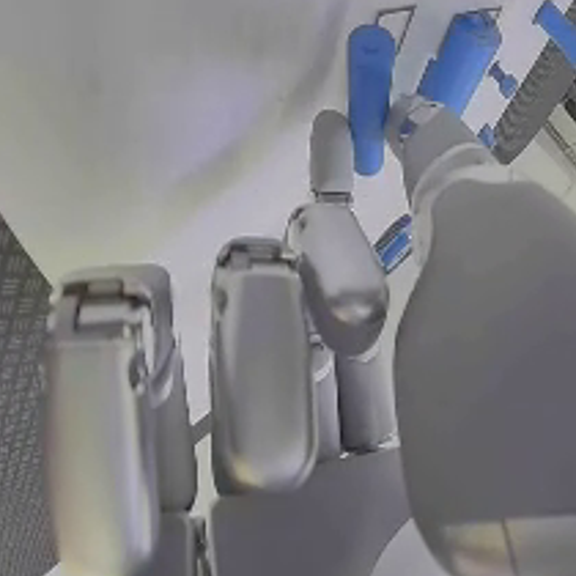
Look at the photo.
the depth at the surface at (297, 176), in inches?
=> approximately 6.5 in
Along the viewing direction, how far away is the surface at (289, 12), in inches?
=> approximately 3.8 in
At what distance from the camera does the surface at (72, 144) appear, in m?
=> approximately 0.087 m
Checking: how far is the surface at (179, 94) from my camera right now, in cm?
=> approximately 9.7 cm
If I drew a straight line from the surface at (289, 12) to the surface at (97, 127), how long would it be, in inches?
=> approximately 2.3 in
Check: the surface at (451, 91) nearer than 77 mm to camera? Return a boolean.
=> false
